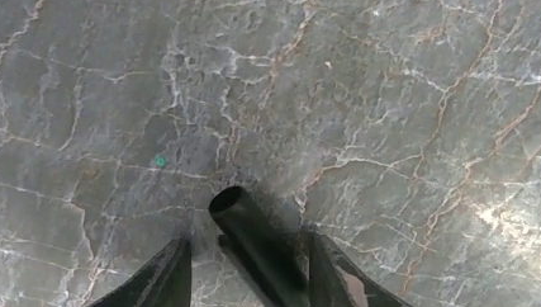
Need depth of the surface at [345, 160] from the camera. Round it. 0.14 metres.
Need depth of the surface at [427, 284] from the camera. Round it. 0.16 metres.
Need depth of the surface at [213, 273] from the camera. Round it. 0.15 metres.
Need depth of the surface at [189, 256] from the camera. Round it. 0.14 metres.
Need depth of the surface at [522, 293] from the camera. Round it. 0.17 metres.
Need depth of the surface at [200, 126] from the camera. Round it. 0.13 metres.
How far away from the viewer does the surface at [286, 228] sit? Round it. 0.15 metres.
